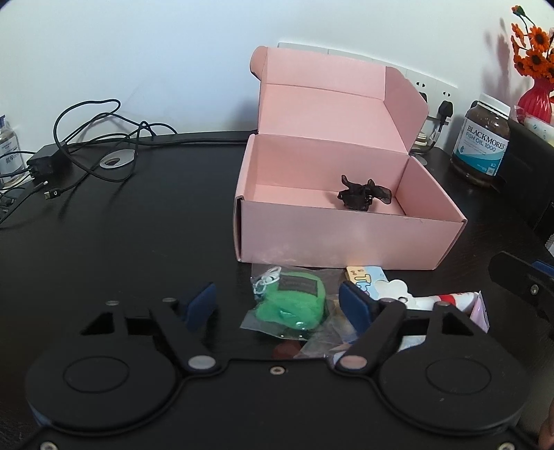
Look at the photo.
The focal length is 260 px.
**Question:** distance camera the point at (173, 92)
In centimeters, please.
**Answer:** Depth: 36.0 centimeters.

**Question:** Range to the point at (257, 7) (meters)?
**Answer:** That's 0.296 meters.

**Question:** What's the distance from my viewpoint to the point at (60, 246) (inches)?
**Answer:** Close to 6.9 inches.

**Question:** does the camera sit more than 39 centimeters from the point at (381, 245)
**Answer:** Nope

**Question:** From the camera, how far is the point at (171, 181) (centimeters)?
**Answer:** 27.2 centimeters from the camera.

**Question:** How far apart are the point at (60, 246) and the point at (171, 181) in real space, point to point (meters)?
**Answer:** Roughly 0.143 meters.

